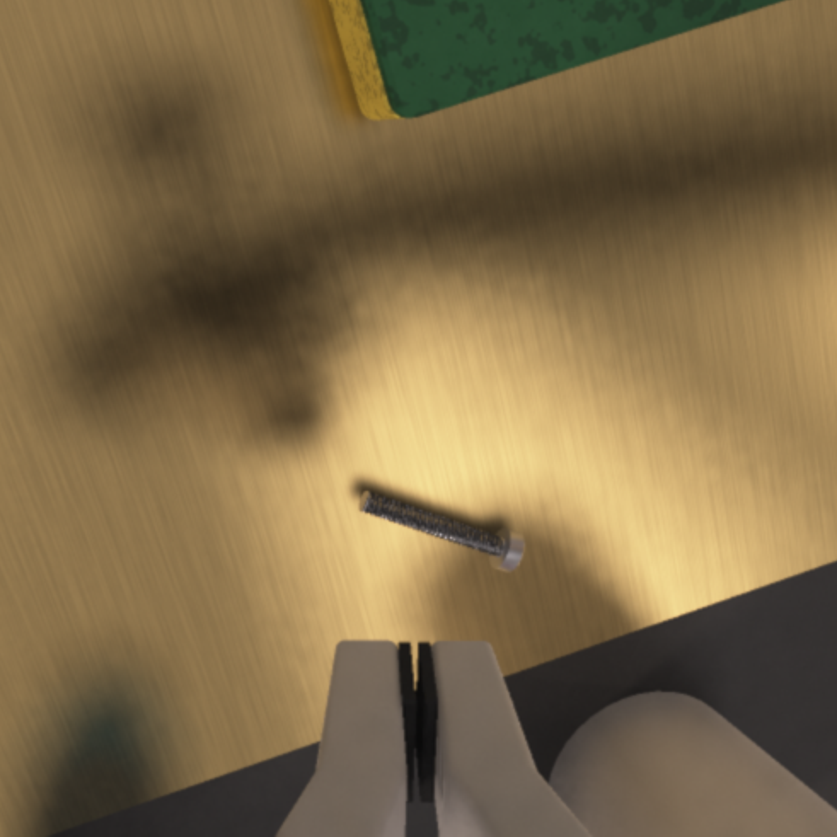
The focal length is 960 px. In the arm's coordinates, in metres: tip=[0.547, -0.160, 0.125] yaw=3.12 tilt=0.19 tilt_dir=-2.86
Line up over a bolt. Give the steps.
Bolt: pixel (450, 531)
Spot straight below the gripper: (337, 513)
Offset right in the image ≈ 0.024 m
Offset up in the image ≈ -0.003 m
Image right, in the arm's axes = (cos(yaw), sin(yaw)) = (cos(3.12), sin(3.12)) = (-1.000, 0.022)
Image up, in the arm's axes = (-sin(yaw), cos(yaw)) = (-0.022, -1.000)
Move = offset right × image right + offset up × image up = 0.024 × (-1.000, 0.022) + (-0.003) × (-0.022, -1.000) = (-0.024, 0.004) m
Target = tip + move = (0.547, -0.160) + (-0.024, 0.004) = (0.523, -0.156) m
Distance to move = √((-0.024)² + 0.004²) = 0.024 m
Lined up before the move (within 0.02 m)? 0.024 ≥ 0.02, so no
